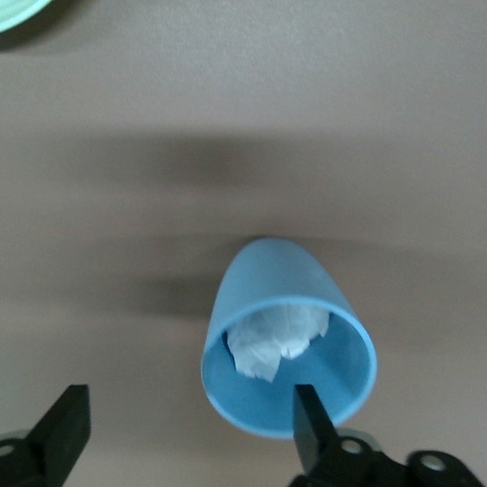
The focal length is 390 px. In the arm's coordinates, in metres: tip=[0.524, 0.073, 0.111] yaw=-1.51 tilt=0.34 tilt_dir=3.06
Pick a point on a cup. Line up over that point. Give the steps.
Cup: at (274, 276)
Where the gripper would land: (209, 267)
Error right in the image ≈ 0.037 m
Error up in the image ≈ 0.032 m (as if seen from straight overhead; perspective puts the point's pixel below the landing spot)
Image right, in the arm's axes = (cos(yaw), sin(yaw)) = (cos(-1.51), sin(-1.51)) = (0.061, -0.998)
Image up, in the arm's axes = (-sin(yaw), cos(yaw)) = (0.998, 0.061)
Move = error right × image right + error up × image up = 0.037 × (0.061, -0.998) + 0.032 × (0.998, 0.061) = (0.034, -0.035) m
Target = tip + move = (0.524, 0.073) + (0.034, -0.035) = (0.558, 0.038) m
Distance to move = √(0.034² + (-0.035)²) = 0.049 m
Already lined up (within 0.02 m)? 0.049 ≥ 0.02, so no
